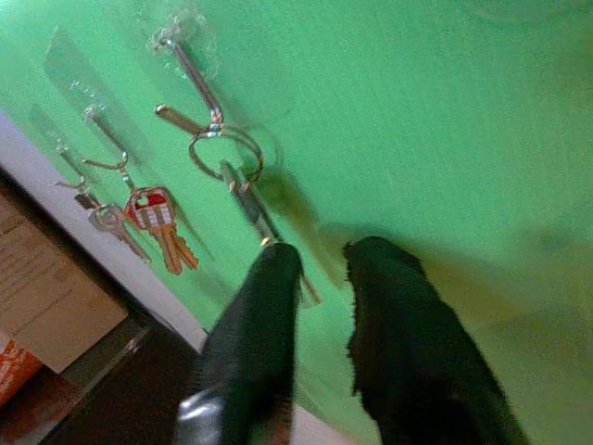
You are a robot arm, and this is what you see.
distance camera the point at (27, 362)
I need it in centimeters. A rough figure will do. 83
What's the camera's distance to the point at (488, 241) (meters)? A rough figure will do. 0.08
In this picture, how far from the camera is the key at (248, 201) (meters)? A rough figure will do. 0.11
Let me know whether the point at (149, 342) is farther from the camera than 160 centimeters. No
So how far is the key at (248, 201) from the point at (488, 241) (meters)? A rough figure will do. 0.06
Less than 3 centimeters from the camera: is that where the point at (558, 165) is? No
